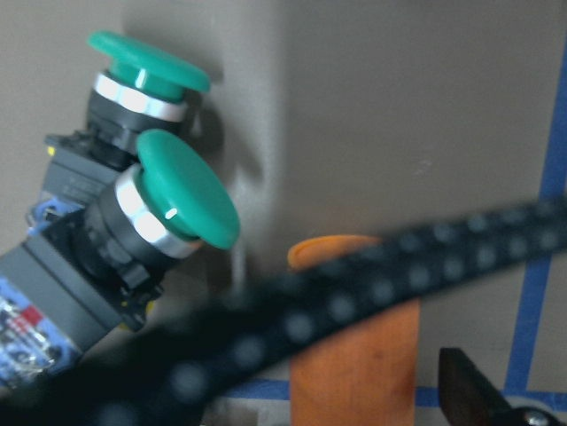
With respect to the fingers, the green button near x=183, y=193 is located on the left.
